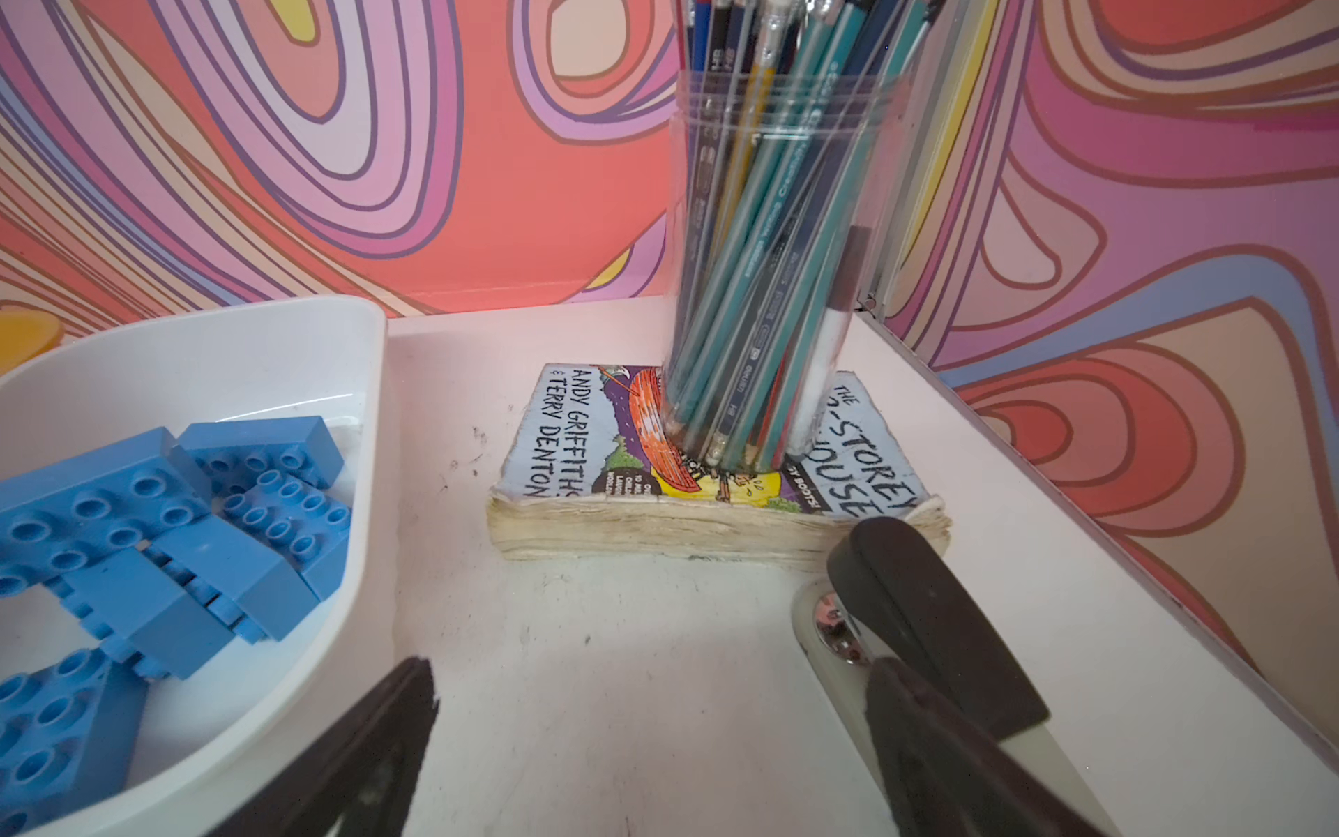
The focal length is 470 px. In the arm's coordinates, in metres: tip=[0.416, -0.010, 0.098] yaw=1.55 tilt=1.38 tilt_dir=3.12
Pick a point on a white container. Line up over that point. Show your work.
White container: at (272, 358)
Spot straight below the gripper: (639, 823)
Error right in the image ≈ -0.217 m
Error up in the image ≈ 0.202 m
Image right, in the arm's axes = (cos(yaw), sin(yaw)) = (cos(1.55), sin(1.55)) = (0.021, 1.000)
Image up, in the arm's axes = (-sin(yaw), cos(yaw)) = (-1.000, 0.021)
Move = error right · image right + error up · image up = -0.217 · (0.021, 1.000) + 0.202 · (-1.000, 0.021) = (-0.207, -0.213) m
Goal = tip + move = (0.416, -0.010) + (-0.207, -0.213) = (0.209, -0.223) m
Length of the move = √((-0.207)² + (-0.213)²) = 0.297 m
Lined up already (within 0.02 m)? 0.297 ≥ 0.02, so no
